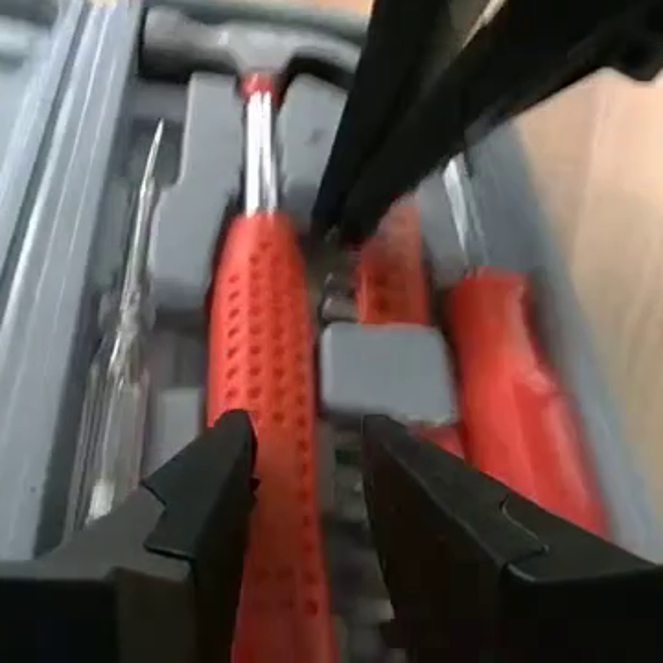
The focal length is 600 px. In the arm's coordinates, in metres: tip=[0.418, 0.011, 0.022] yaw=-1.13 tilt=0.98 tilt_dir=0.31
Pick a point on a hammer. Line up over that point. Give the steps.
Hammer: pixel (262, 332)
Where the gripper would land: (295, 455)
Gap right in the image: about -0.007 m
Gap up in the image: about 0.027 m
Image right, in the arm's axes = (cos(yaw), sin(yaw)) = (cos(-1.13), sin(-1.13)) = (0.427, -0.904)
Image up, in the arm's axes = (-sin(yaw), cos(yaw)) = (0.904, 0.427)
Move = gap right * image right + gap up * image up = -0.007 * (0.427, -0.904) + 0.027 * (0.904, 0.427) = (0.021, 0.018) m
Goal = tip + move = (0.418, 0.011) + (0.021, 0.018) = (0.439, 0.029) m
Length of the move = sqrt(0.021^2 + 0.018^2) = 0.028 m
Lined up before the move (within 0.02 m)? 0.028 >= 0.02, so no
